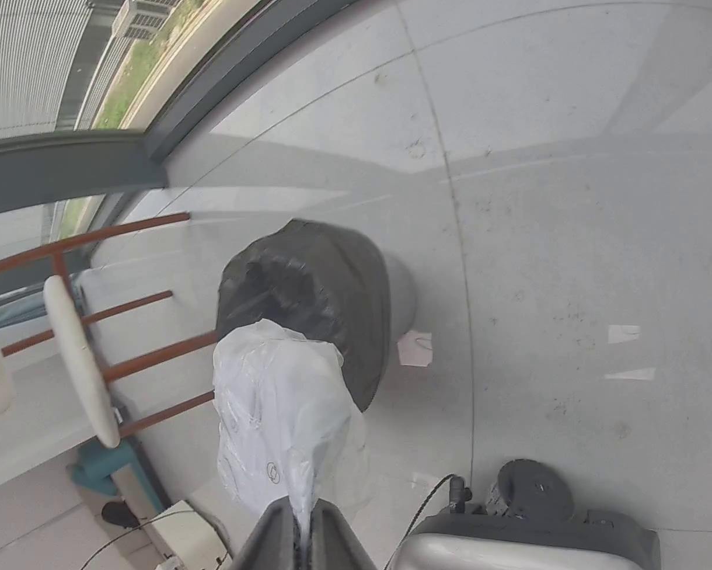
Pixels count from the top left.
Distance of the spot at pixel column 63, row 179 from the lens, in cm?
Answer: about 57 centimeters
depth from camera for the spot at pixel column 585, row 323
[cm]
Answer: about 38 centimeters
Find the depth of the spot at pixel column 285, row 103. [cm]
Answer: about 56 centimeters
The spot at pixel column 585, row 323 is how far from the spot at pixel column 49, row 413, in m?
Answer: about 3.57 meters
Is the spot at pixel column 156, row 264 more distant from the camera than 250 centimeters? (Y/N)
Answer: N
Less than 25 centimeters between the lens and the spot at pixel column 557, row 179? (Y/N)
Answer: N
